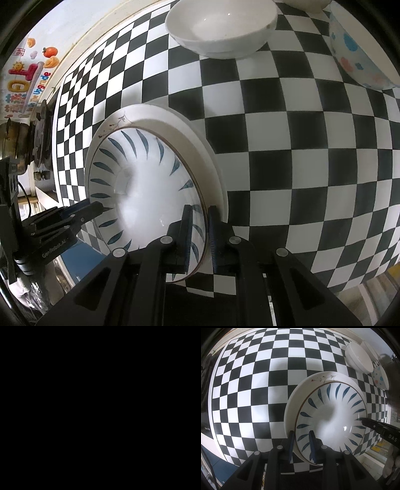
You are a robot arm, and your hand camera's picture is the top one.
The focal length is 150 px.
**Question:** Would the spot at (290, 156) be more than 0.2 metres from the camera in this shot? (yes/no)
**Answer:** no

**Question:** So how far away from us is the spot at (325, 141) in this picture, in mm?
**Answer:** 118 millimetres

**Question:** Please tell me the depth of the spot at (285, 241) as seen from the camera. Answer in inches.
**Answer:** 5.5 inches

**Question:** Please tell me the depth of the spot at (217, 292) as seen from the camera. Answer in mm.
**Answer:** 173 millimetres

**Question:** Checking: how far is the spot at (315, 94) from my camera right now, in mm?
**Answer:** 114 millimetres

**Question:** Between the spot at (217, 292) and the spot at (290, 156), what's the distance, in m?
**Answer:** 0.207 metres

